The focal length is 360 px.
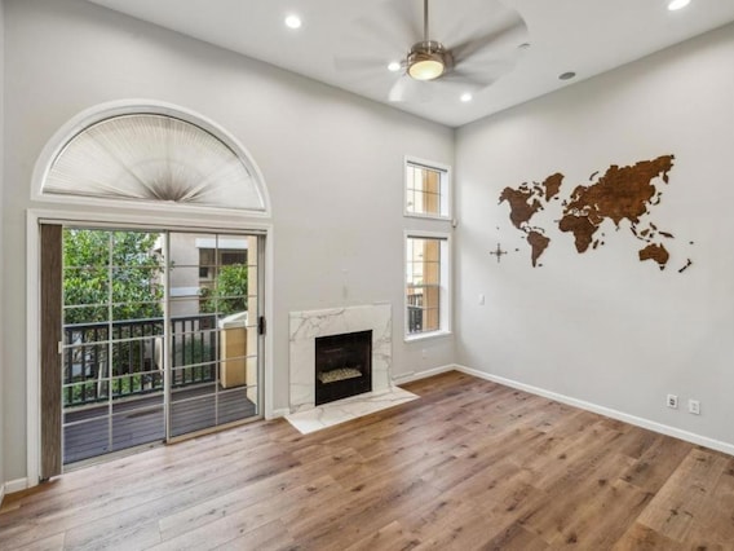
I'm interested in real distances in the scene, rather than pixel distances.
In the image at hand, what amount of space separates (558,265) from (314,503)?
151 inches

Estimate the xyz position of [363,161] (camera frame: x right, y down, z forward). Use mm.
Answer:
(-45, -1485, 4679)

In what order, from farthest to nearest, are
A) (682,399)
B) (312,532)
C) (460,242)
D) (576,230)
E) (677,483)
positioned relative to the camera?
(460,242)
(576,230)
(682,399)
(677,483)
(312,532)

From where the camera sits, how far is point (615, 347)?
4.11 meters

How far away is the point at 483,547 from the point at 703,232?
3.50m

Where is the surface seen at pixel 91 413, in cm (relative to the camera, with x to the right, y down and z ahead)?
(-252, 126, 325)

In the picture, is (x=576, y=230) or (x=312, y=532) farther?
(x=576, y=230)

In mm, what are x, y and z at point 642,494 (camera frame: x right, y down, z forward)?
(2079, 1652, 2760)

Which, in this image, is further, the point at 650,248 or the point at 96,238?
the point at 650,248

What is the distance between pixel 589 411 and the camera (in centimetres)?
427

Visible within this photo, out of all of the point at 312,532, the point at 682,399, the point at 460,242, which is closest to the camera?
the point at 312,532

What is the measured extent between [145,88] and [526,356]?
526cm

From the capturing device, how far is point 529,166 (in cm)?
484

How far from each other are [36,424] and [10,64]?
276 centimetres

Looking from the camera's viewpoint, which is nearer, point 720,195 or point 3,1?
point 3,1

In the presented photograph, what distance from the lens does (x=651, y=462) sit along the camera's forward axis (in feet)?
10.6

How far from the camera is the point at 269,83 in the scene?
390cm

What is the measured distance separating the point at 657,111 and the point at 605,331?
2.38m

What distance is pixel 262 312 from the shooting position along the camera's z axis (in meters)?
3.92

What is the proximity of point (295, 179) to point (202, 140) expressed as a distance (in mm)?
1004

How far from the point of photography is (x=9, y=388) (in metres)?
2.69

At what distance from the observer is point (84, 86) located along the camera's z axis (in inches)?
115

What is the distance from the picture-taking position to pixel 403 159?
5.09 m
